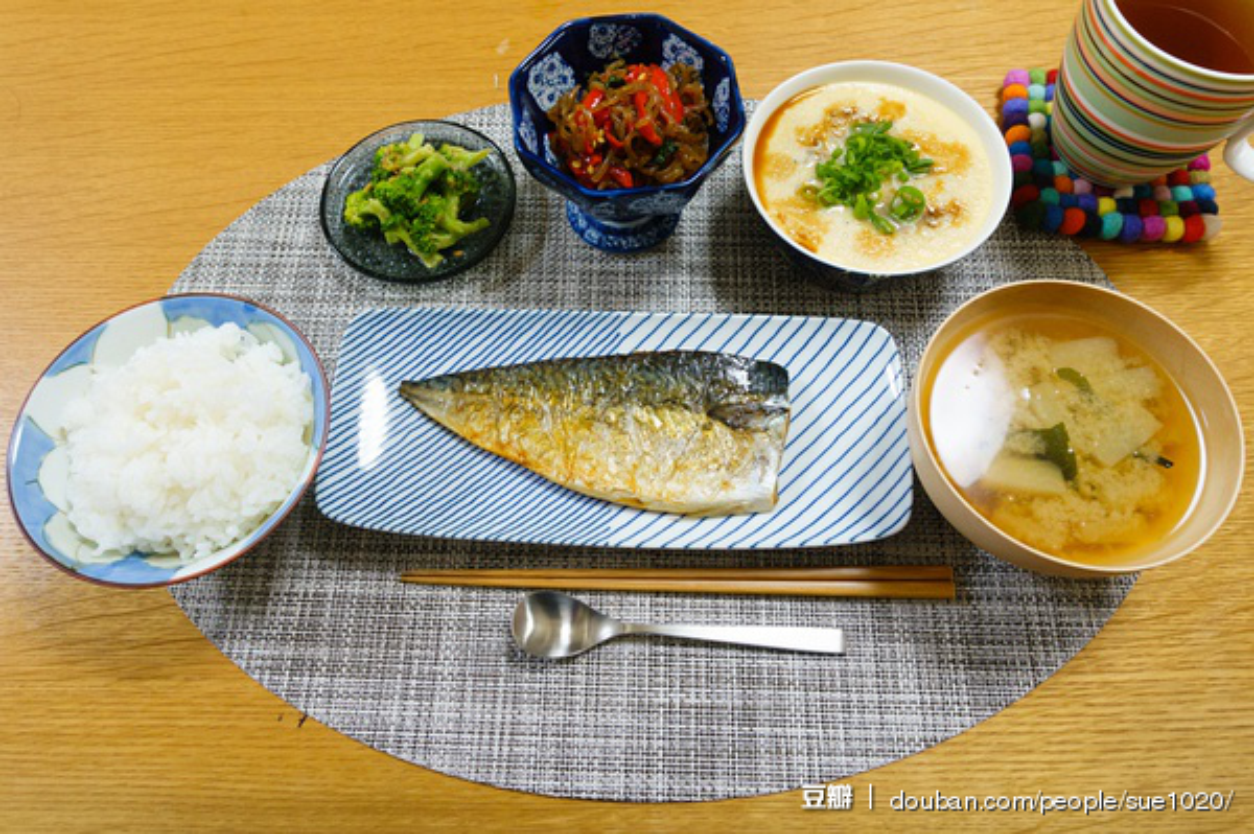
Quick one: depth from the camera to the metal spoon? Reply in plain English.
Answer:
The range from the camera to the metal spoon is 16.1 in.
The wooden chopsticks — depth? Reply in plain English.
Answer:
The depth of the wooden chopsticks is 16.4 in.
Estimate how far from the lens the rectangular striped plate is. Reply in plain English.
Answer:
From the viewpoint of this photo, the rectangular striped plate is 16.7 in away.
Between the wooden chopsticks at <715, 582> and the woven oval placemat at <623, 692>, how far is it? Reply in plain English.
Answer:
The direct distance between the woven oval placemat at <623, 692> and the wooden chopsticks at <715, 582> works out to 2.3 in.
